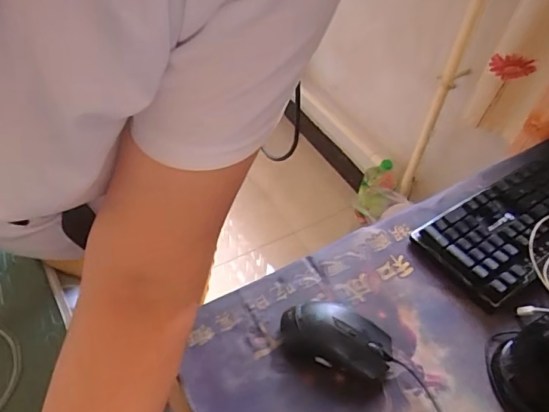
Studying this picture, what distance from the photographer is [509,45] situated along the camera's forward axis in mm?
856

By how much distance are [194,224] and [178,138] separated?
0.237 ft

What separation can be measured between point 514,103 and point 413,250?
479 millimetres

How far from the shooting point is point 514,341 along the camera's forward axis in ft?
1.637

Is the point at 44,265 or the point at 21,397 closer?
the point at 21,397

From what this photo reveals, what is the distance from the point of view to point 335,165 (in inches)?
62.37

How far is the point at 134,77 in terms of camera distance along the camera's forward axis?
22.2cm

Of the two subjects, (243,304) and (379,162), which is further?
(379,162)

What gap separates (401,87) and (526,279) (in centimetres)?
74.8

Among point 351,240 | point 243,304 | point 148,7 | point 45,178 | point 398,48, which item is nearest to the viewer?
point 148,7

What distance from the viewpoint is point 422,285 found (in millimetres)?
563

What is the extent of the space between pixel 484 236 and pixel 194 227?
415 mm

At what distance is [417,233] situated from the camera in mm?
594

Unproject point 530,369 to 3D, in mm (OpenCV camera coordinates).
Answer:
(259, 166, 485)

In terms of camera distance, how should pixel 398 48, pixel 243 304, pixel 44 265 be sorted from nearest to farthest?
pixel 243 304
pixel 44 265
pixel 398 48

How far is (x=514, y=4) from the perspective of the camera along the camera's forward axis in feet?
2.780

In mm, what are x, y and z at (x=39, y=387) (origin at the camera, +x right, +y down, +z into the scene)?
(-313, 242, 638)

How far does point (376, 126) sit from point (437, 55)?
0.885ft

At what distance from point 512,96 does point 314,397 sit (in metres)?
0.712

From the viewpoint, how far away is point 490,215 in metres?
0.628

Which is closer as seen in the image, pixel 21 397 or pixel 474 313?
pixel 474 313

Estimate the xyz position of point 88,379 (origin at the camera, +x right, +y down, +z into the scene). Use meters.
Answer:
(-0.116, 0.108, 0.299)

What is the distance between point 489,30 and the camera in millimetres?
928
